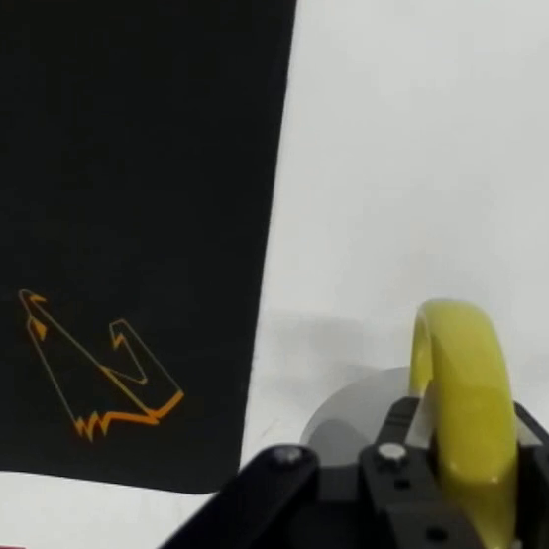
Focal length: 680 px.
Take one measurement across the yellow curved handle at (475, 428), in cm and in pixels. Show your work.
Actual size ≈ 1.6 cm
Endpoints: (436, 437), (514, 421)
Apparent size = √((514 - 436)² + (437 - 421)²) = 80 px
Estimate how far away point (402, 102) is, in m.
0.20
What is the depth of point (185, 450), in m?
0.26
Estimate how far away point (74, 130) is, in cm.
20.1
